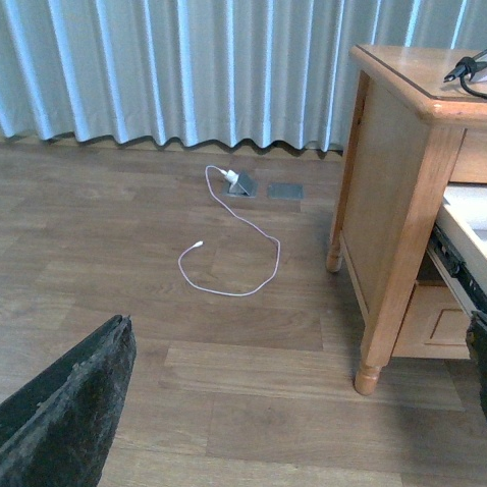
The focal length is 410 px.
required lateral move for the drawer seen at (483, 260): Right.
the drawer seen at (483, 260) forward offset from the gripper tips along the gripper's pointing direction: 269 mm.
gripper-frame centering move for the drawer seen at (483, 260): 222 mm right / 143 mm down.
